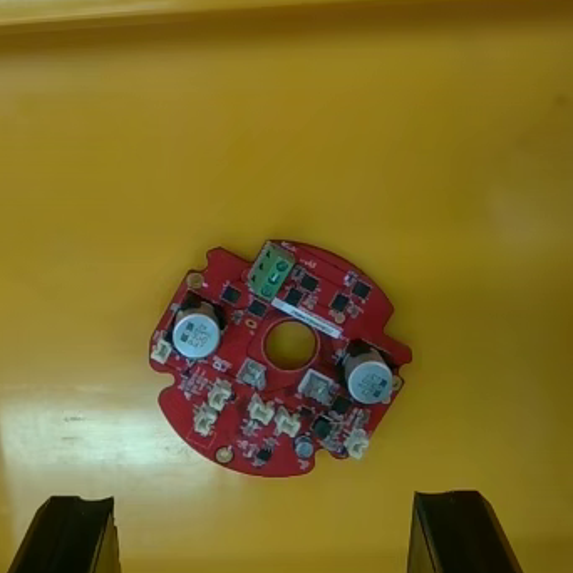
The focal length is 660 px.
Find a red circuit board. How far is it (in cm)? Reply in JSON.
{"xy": [342, 310], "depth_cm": 23.7}
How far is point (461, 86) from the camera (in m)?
0.217
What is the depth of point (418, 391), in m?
0.254
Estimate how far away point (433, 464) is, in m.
0.266
